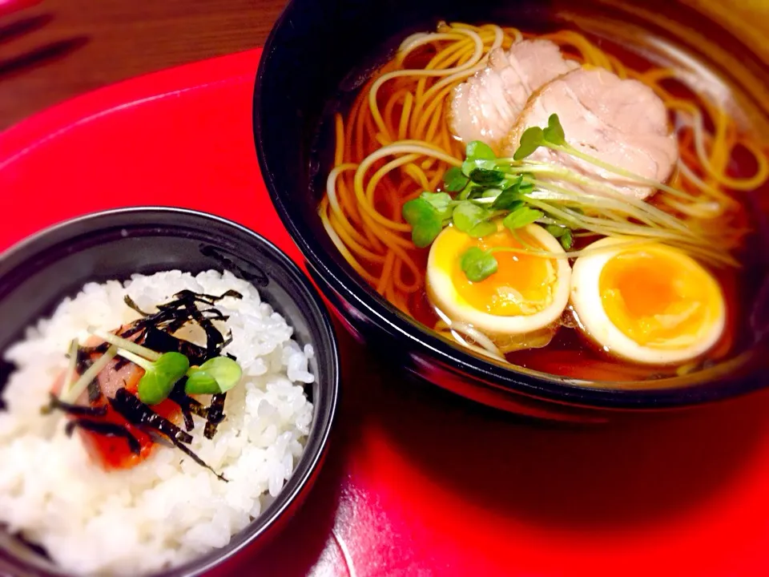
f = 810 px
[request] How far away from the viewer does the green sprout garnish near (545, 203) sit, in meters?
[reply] About 0.249 meters.
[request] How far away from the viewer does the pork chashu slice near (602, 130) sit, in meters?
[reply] About 0.269 meters.
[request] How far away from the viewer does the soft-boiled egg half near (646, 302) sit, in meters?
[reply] About 0.241 meters.
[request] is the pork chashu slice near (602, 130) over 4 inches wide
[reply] Nope.
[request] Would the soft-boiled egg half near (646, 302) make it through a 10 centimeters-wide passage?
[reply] Yep.
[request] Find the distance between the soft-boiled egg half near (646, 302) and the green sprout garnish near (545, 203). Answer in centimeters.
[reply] About 4.2 centimeters.
